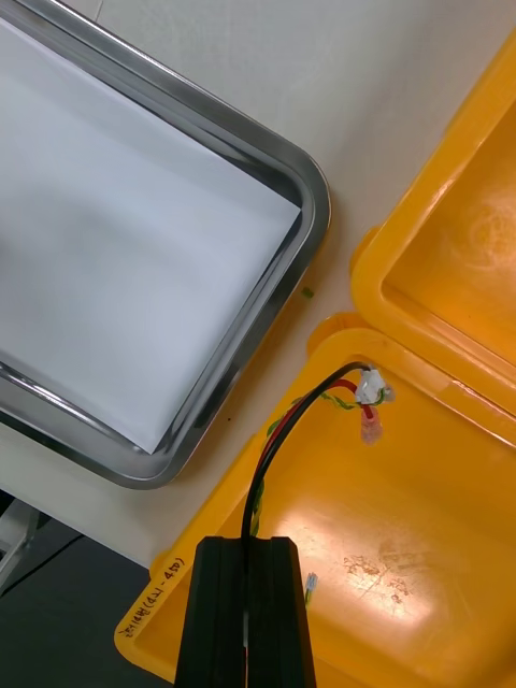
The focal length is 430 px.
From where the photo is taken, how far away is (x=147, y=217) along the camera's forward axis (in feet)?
0.899

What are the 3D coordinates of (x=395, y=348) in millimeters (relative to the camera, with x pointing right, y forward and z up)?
(76, 220, -3)

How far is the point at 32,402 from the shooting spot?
314 millimetres

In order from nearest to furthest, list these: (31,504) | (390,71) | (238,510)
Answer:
1. (390,71)
2. (238,510)
3. (31,504)

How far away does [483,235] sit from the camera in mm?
258

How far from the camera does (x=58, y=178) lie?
27.2 centimetres

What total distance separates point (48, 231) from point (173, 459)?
0.178m

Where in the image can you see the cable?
[288,420]

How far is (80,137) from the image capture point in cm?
26.3

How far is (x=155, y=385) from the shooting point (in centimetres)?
31.2

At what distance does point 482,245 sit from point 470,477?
0.167 m

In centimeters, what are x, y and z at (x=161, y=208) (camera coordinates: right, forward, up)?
(-5.6, 27.1, 8.7)

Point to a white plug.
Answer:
(372, 388)

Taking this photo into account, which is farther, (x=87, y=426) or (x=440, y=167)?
(x=87, y=426)

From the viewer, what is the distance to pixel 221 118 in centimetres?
22.4

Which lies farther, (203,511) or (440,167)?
(203,511)

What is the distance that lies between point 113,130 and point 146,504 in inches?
11.03

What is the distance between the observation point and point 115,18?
24.3cm

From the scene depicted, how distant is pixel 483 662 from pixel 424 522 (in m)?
0.158
